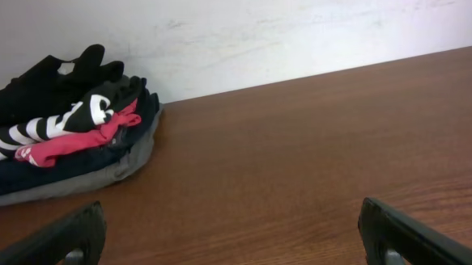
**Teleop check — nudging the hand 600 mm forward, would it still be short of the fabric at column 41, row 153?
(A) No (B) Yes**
A

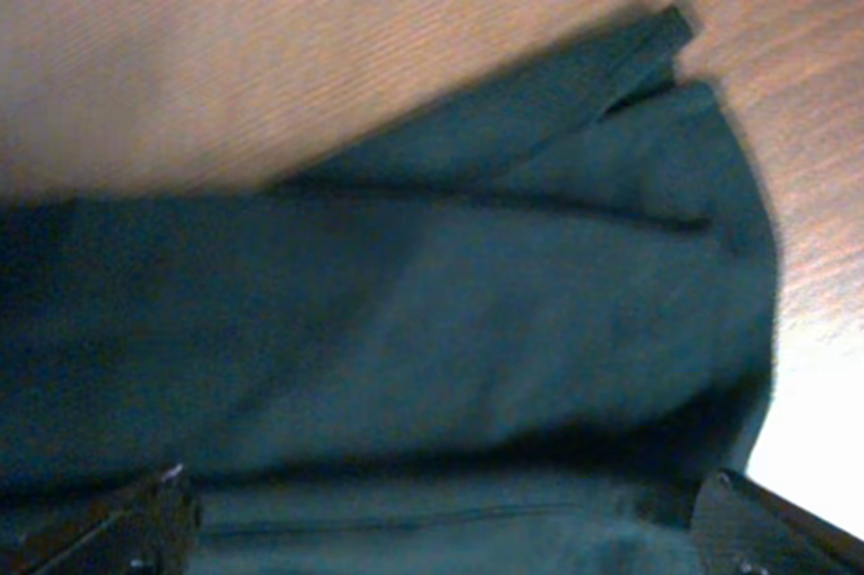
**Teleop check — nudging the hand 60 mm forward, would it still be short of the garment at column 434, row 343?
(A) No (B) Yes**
B

